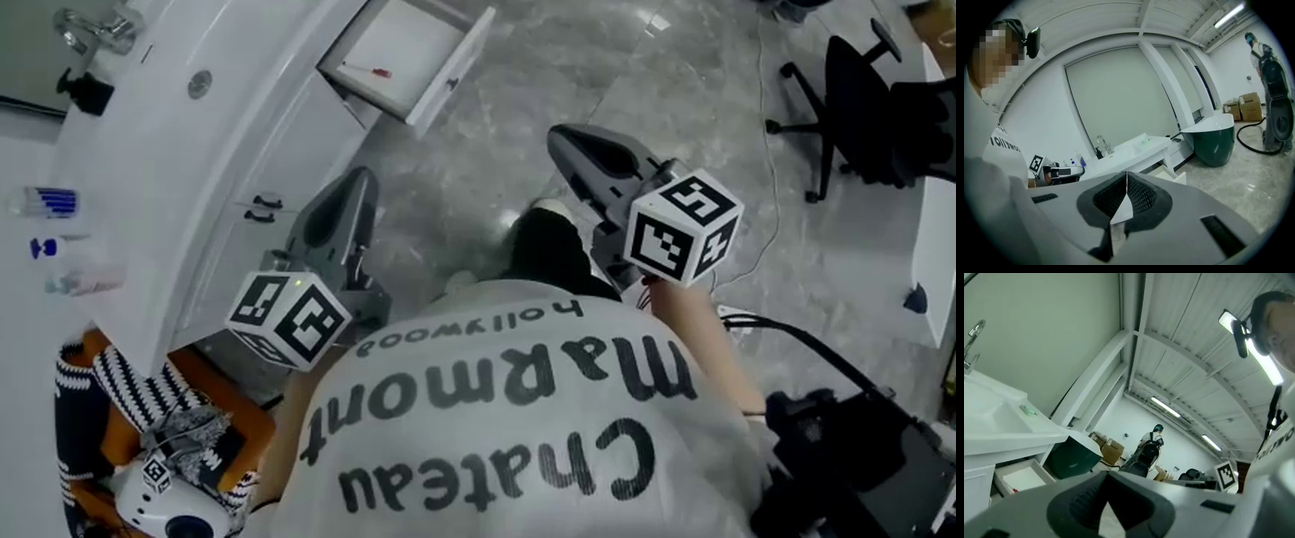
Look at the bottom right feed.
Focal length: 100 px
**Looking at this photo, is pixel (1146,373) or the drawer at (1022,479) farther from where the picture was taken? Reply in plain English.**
I'd go with pixel (1146,373).

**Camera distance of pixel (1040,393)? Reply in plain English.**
0.92 metres, roughly.

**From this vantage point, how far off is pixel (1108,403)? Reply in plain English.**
I'd estimate 3.28 metres.

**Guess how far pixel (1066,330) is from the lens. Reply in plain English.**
I'd say 0.85 metres.

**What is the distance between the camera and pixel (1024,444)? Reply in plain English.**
Around 0.22 metres.

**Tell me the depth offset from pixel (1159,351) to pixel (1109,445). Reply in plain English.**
About 0.59 metres further away.

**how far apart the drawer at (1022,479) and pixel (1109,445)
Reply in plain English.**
Roughly 2.76 metres in a straight line.

